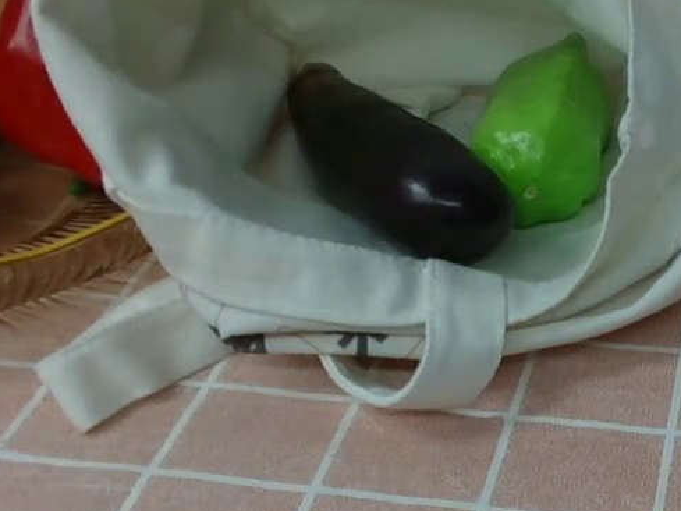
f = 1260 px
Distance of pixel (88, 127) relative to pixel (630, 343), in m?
0.172 m
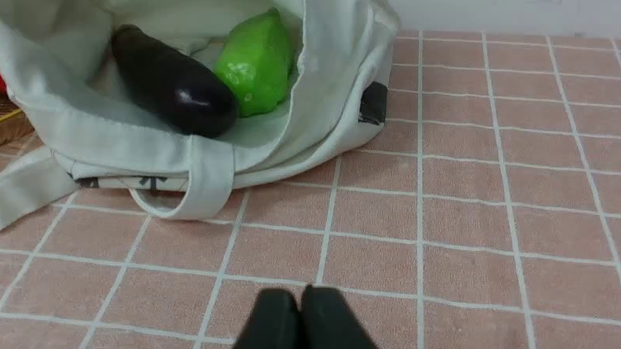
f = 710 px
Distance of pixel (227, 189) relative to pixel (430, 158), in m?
0.128 m
